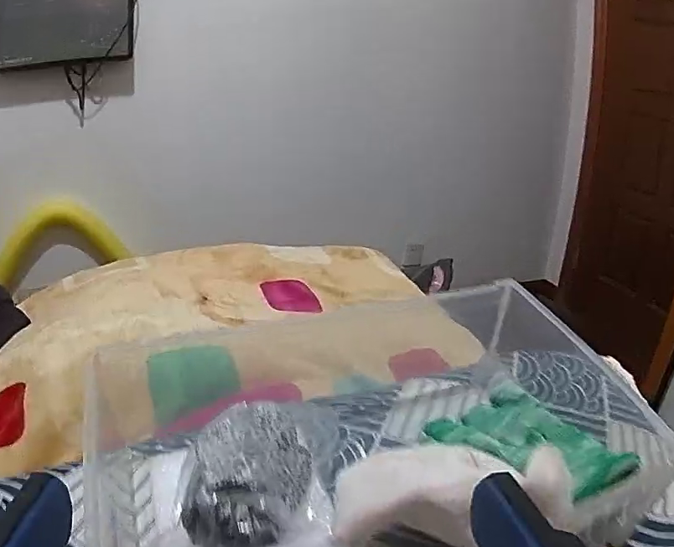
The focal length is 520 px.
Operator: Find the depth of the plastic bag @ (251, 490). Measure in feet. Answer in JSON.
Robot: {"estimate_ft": 0.6}
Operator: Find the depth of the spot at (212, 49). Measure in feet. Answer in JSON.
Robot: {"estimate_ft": 4.5}
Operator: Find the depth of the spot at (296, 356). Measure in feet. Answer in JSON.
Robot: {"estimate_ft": 0.9}
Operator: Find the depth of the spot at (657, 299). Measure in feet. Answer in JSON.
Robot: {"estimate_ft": 6.0}
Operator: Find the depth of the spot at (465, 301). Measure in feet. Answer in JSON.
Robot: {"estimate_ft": 1.0}
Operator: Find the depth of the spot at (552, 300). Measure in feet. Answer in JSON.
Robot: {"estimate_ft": 7.8}
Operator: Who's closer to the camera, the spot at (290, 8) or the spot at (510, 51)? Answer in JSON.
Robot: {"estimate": "spot at (290, 8)"}
